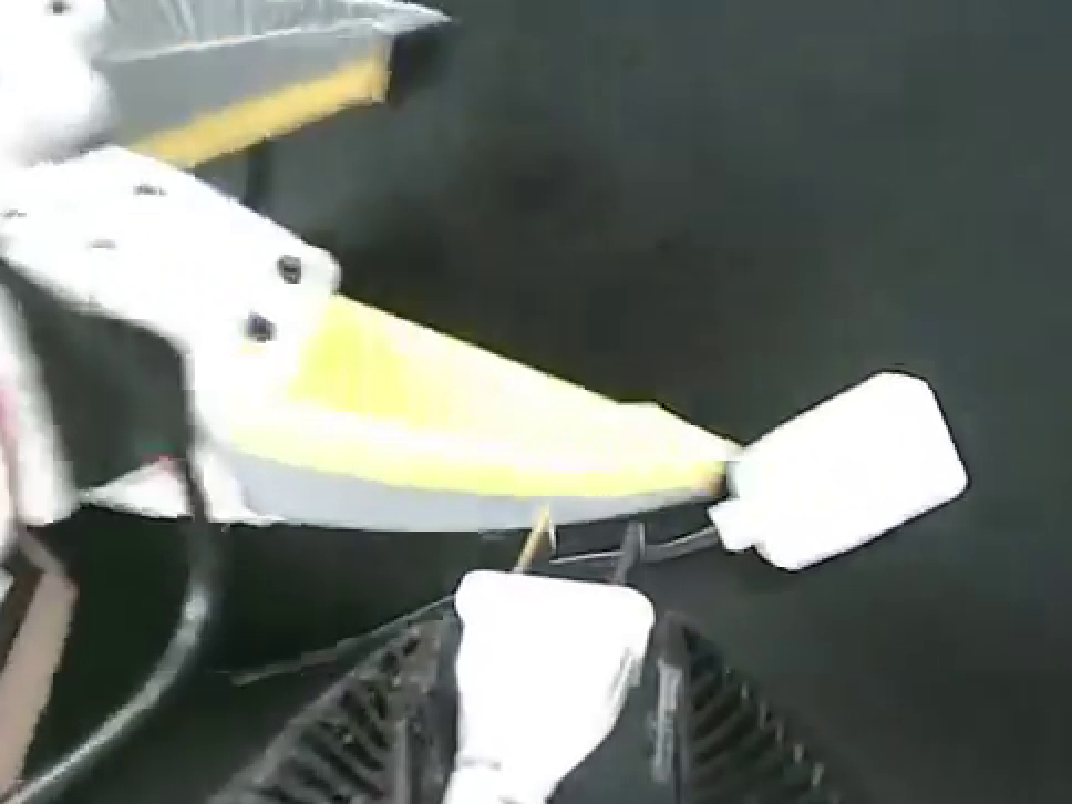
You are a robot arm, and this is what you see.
Looking at the white two-prong plug and the white outlet socket, the one further back is the white outlet socket.
Width-wise, the white outlet socket comes in at 1.3 inches.
Measured end to end, the white outlet socket is approximately 2.3 inches.
